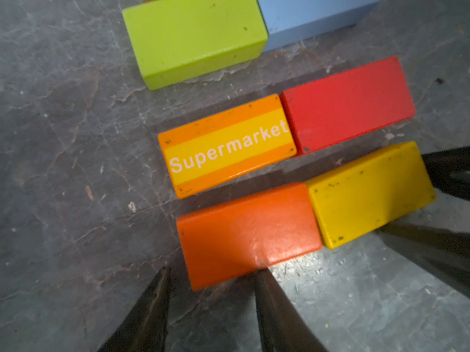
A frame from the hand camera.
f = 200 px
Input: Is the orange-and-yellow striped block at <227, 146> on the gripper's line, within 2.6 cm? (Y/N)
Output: N
